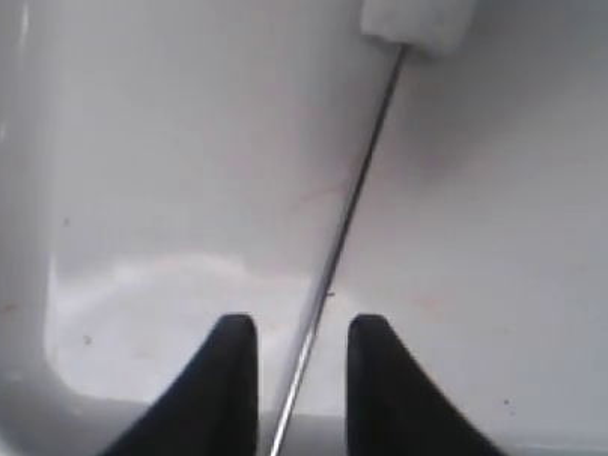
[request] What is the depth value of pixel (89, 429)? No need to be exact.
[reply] 17 centimeters.
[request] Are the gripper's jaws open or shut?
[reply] The gripper's jaws are open.
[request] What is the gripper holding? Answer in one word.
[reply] Nothing
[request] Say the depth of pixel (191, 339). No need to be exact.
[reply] 17 centimeters.
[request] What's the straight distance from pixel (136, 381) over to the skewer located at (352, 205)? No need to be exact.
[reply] 6 centimeters.
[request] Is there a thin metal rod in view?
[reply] Yes, a thin metal rod runs through the view.
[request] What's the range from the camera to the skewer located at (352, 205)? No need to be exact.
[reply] 16 centimeters.
